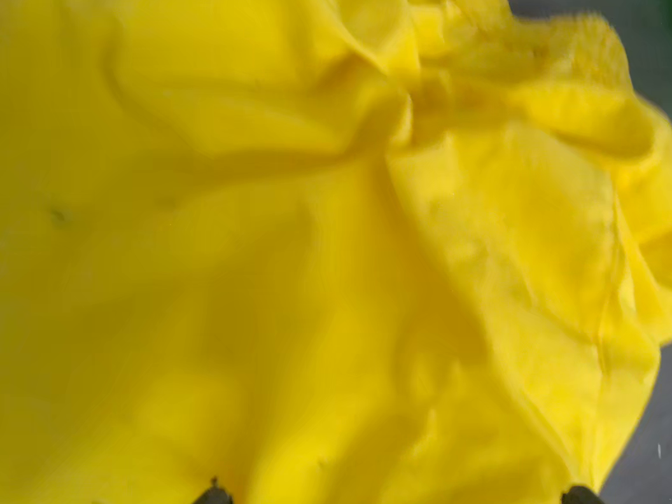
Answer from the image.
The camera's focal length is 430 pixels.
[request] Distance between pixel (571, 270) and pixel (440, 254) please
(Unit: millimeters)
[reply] Best guess: 49 mm.
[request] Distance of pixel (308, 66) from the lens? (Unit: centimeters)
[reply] Roughly 17.6 cm from the viewpoint.
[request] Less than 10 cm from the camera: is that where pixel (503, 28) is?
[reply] no
